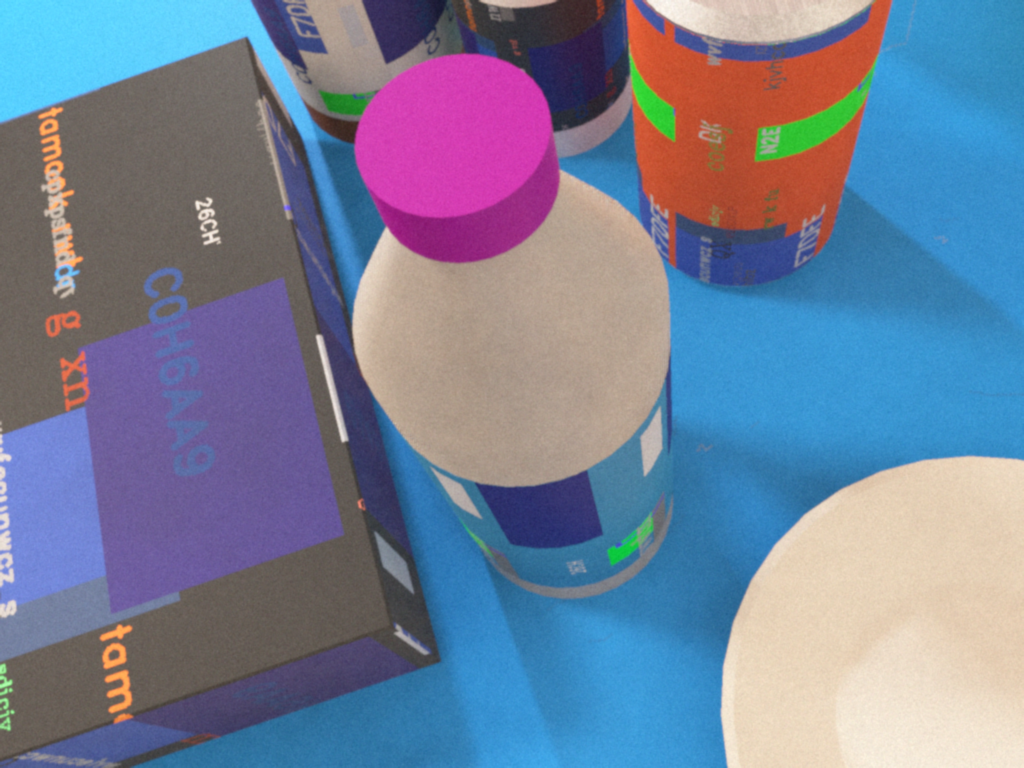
The bottle at (x=515, y=329) lies at roughly 172 millimetres from the camera.
The extra depth of pixel (x=277, y=481) over pixel (x=525, y=112) is 120 millimetres.
Along the optical axis, pixel (x=652, y=206) is offset behind pixel (x=243, y=637) by 64 millimetres.
Of pixel (x=690, y=53) and pixel (x=193, y=318), the more remote from the camera is pixel (x=193, y=318).
The straight-line distance between pixel (x=277, y=481) and the bottle at (x=515, y=329) is 123 millimetres.
